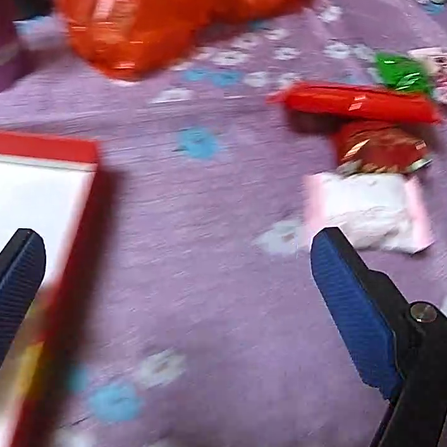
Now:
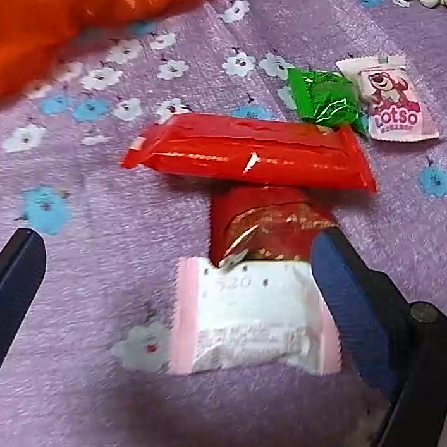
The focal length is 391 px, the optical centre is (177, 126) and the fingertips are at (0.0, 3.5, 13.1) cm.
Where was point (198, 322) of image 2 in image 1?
[324, 213]
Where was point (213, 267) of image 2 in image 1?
[333, 175]
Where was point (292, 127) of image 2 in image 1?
[382, 89]
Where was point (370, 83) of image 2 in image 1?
[435, 64]
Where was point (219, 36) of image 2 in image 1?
[319, 31]
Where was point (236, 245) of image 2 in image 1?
[351, 157]
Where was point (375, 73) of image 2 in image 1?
[439, 57]
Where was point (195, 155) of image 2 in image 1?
[321, 96]
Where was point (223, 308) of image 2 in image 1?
[343, 200]
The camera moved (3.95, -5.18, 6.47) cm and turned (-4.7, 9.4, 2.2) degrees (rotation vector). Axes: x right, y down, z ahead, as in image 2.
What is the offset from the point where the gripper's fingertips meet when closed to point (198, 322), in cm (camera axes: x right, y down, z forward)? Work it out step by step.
Match in image 1: (324, 213)
Lens distortion: too large to triangulate
Depth: about 13.9 cm
Right of the camera: about 0.8 cm
Down from the camera: about 7.7 cm
From the fingertips = (right, down, depth) - fingertips = (0.8, 7.7, 13.9) - (0.0, 3.5, 13.1) = (0.8, 4.2, 0.8) cm
If I closed now, would that point be between the fingertips? no
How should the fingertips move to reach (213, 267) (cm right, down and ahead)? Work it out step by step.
Match in image 1: (333, 175)
Lens distortion: large, but it has little effect on this depth
Corrected for the turn = (333, 175) rotated by (4.7, -9.4, -2.2) degrees = (263, 137)
Disparity in y = 137 - 267 = -130 px
Pixels from centre = 137 - 126 = 11 px
Depth = (focal length * move down - pixels from centre * move ahead) / disparity = (391 * (-5.18) - 11 * 6.47) / (-130) = (-2025.38 - 71.17) / (-130) = -2096.55 / (-130) = 16.1 cm
Right of the camera: about 1.6 cm
Down from the camera: about 6.1 cm
From the fingertips = (right, down, depth) - fingertips = (1.6, 6.1, 16.1) - (0.0, 3.5, 13.1) = (1.6, 2.6, 3.0) cm
If I closed now, would that point be between the fingertips? no
